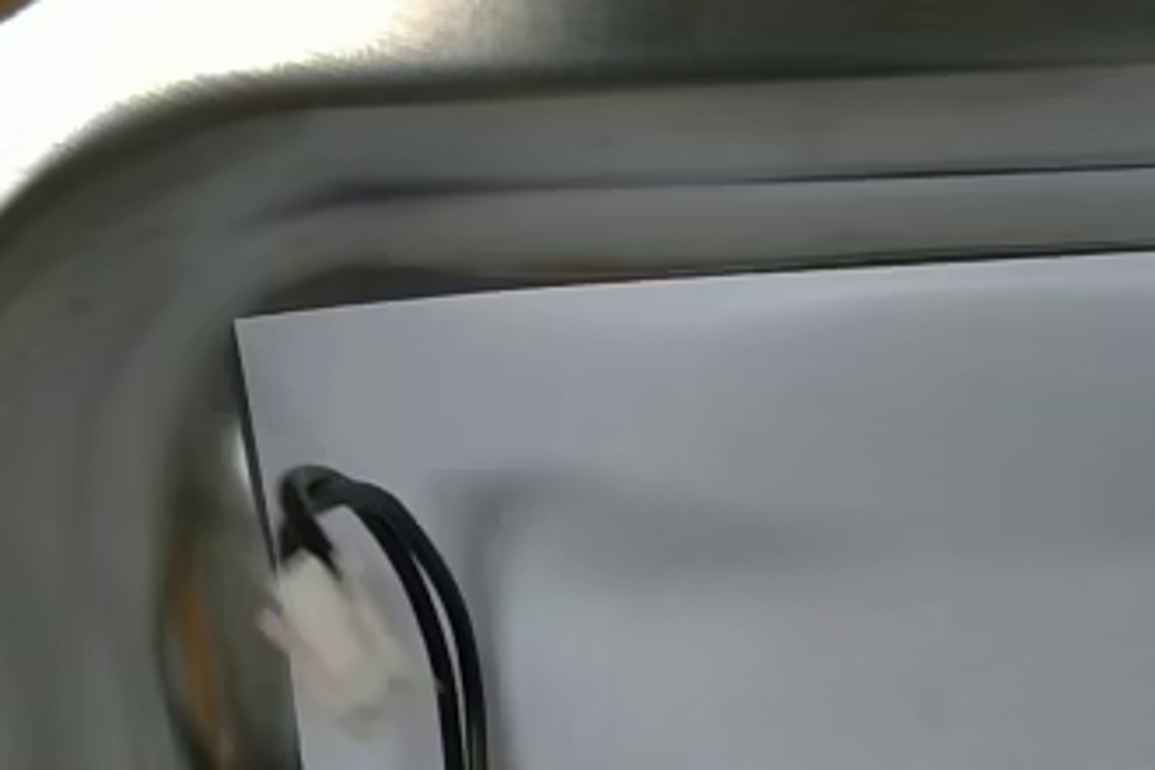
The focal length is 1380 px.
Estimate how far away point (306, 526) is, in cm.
11.1
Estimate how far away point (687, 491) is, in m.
0.113
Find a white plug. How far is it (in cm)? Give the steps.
Pixel: (337, 645)
Edge pixels: (285, 565), (382, 711)
Size in the image = sqrt((382 - 285)^2 + (711 - 565)^2) = 175 px
Physical size: about 1.5 cm
Depth = focal length * physical size / size in the image = 1380 * 1.5 / 175 = 11.8 cm
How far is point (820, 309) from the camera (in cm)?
11.1
